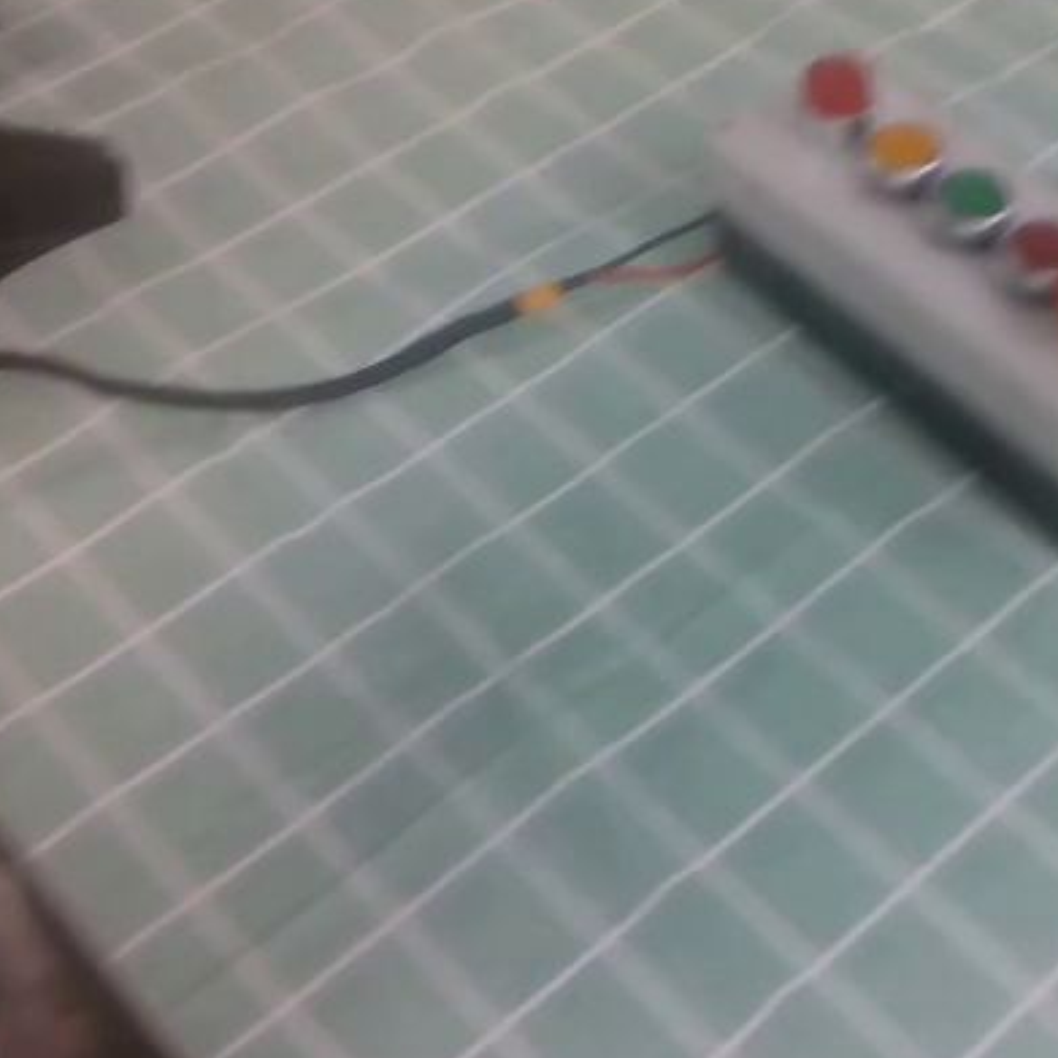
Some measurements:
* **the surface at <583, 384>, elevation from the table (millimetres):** 0
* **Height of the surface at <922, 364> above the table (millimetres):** 33
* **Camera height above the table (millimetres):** 440
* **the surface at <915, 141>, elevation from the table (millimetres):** 76
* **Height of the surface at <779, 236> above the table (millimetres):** 40
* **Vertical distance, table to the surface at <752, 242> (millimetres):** 26
